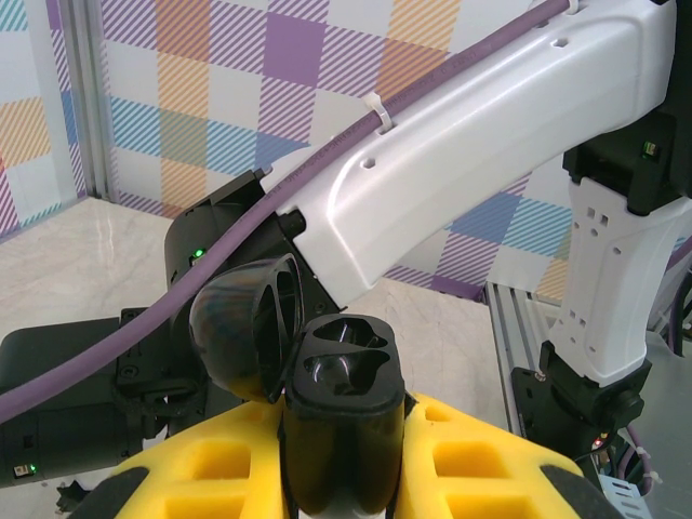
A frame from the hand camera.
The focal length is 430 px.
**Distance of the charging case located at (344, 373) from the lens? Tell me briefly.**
Close to 3.4 inches.

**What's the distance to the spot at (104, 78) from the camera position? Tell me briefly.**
Roughly 27.8 inches.

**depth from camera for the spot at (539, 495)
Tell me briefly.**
I'd estimate 2.3 inches.

